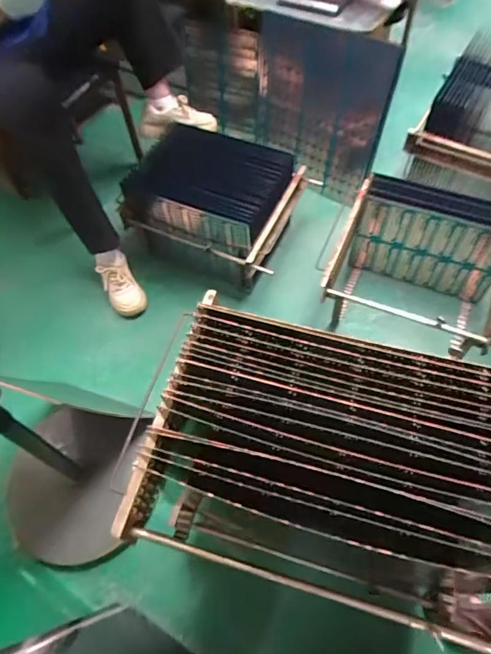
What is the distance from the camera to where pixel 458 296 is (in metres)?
1.404

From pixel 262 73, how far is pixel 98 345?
109.2 cm

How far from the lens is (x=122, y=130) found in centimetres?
171.0

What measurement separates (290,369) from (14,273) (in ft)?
4.040

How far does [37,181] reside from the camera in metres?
1.300

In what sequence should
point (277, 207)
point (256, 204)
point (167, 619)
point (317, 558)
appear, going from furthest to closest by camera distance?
point (277, 207)
point (256, 204)
point (167, 619)
point (317, 558)

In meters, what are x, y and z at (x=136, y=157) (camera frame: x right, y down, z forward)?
(-0.415, -0.647, 1.701)

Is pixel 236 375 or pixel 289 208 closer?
pixel 236 375

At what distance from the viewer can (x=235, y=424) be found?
59.3 centimetres

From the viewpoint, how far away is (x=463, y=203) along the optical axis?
118.1 centimetres

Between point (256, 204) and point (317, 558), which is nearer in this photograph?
point (317, 558)

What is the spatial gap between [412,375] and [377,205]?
73.4 cm

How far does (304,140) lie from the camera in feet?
5.197

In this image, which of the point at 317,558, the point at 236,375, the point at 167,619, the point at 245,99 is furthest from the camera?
the point at 245,99

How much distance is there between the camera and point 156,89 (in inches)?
55.75

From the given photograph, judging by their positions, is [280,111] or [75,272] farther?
[280,111]

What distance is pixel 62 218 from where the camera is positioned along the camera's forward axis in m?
1.415

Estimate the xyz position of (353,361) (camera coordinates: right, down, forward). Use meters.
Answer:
(0.153, 0.049, 0.630)

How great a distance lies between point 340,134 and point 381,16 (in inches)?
13.71

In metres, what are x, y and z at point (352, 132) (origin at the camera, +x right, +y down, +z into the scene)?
(0.370, -0.674, 1.545)

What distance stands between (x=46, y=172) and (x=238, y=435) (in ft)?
3.456

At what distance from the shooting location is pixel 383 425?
58.5 cm

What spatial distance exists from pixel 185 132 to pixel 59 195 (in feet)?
1.468
